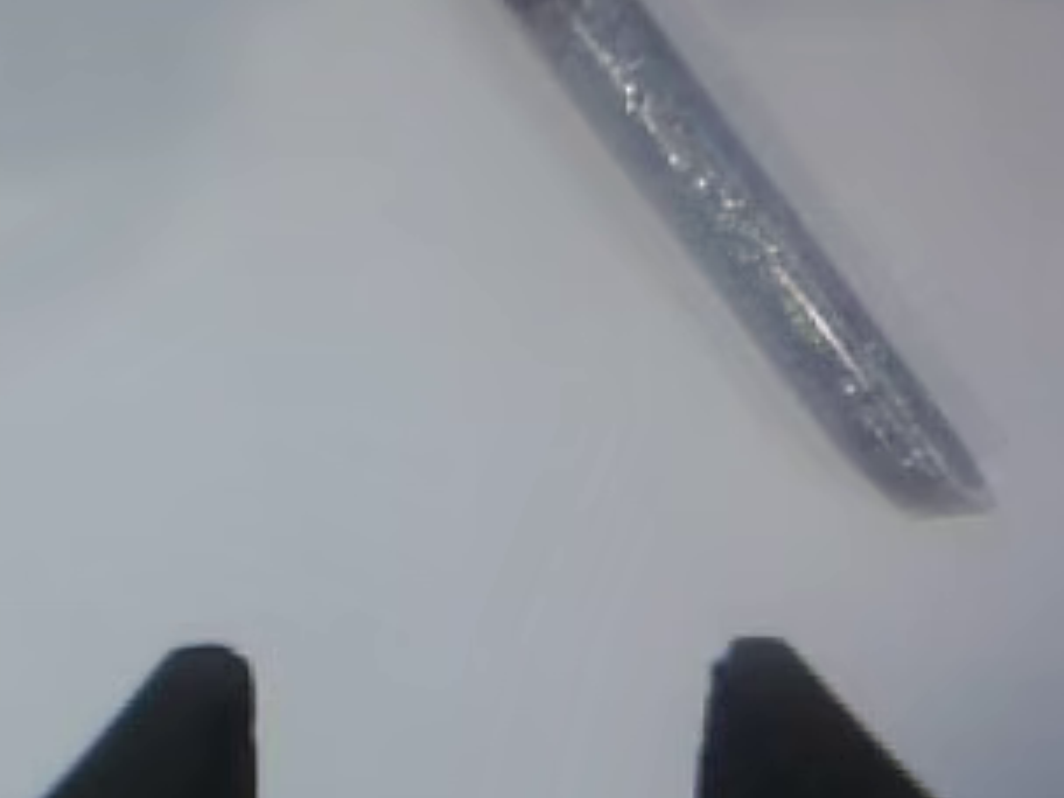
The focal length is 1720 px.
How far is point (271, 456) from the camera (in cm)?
24.4
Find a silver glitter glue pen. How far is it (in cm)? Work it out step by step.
Pixel: (593, 26)
Opposite edges: (637, 180), (722, 118)
Size in the image = sqrt((722 - 637)**2 + (180 - 118)**2) = 105 px
Physical size ~ 1.4 cm
Distance = focal length * physical size / size in the image = 1720 * 1.4 / 105 = 22.9 cm
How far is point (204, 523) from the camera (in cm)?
24.6
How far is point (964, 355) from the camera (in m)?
0.252
